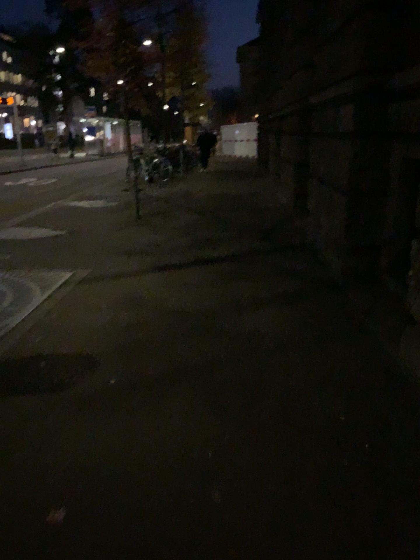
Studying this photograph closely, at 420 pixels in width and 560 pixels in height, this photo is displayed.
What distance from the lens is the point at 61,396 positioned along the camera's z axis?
251cm

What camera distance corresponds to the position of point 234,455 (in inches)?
79.9

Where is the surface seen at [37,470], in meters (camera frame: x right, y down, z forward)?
(-0.71, 0.81, 1.93)

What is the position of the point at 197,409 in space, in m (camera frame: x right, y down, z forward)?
(-0.06, 0.69, 2.38)

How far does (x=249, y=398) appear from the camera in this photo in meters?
2.48

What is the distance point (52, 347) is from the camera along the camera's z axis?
123 inches

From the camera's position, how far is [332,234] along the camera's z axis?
14.8ft

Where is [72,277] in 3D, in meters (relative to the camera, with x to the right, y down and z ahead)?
(-1.39, 0.04, 4.75)

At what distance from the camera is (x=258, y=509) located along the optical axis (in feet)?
5.66

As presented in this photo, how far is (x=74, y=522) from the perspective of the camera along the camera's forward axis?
5.47 feet

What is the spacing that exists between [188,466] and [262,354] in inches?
44.9

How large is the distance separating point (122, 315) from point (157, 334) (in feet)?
1.68

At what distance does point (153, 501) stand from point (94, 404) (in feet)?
2.53

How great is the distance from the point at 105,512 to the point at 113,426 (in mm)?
541

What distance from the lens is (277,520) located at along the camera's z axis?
1676 millimetres

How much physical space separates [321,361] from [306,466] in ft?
3.29

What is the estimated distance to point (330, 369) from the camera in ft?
9.08
